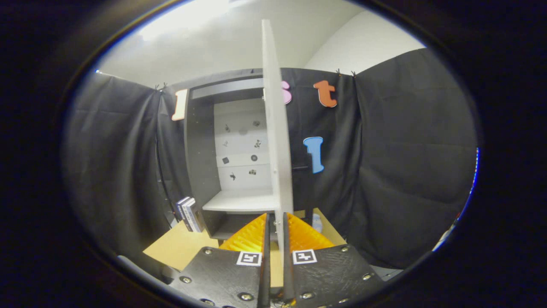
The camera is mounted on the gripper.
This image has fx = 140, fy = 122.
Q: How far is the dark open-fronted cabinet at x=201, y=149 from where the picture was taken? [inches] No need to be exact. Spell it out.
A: twenty-three inches
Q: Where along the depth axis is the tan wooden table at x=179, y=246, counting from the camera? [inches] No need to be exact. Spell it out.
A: twenty inches
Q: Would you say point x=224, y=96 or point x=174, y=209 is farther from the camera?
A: point x=174, y=209
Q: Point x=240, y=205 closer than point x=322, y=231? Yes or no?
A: yes
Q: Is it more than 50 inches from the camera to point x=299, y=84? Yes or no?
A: no
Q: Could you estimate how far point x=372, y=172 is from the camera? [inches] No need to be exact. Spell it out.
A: thirty-three inches
